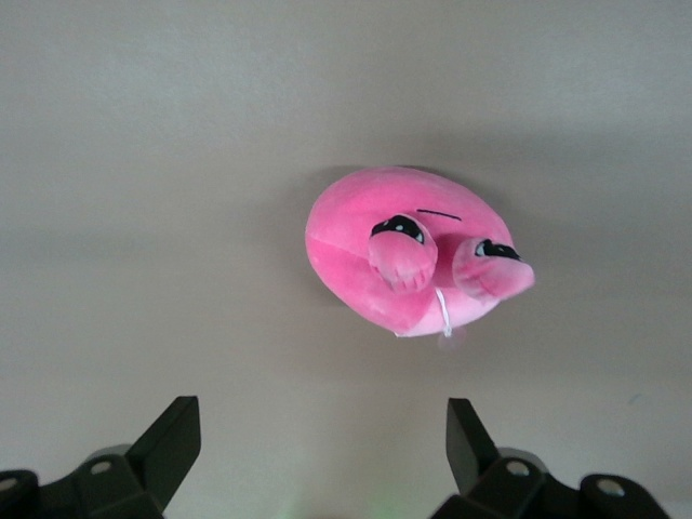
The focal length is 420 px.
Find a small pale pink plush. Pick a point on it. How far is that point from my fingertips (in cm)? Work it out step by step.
Where the fingertips would meet: pixel (323, 422), depth ≈ 16.4 cm
Small pale pink plush: pixel (404, 243), depth ≈ 25.8 cm
Forward = object depth - fingertip depth = 25.8 - 16.4 = 9.4 cm
Right of the fingertips ≈ 4.4 cm
Down from the fingertips ≈ -7.5 cm
Straight-line distance = √(forward² + right² + down²) = √(9.4² + 4.4² + (-7.5)²) = 12.8 cm
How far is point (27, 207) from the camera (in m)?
0.435
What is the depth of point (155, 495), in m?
0.121
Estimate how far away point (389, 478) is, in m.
0.572
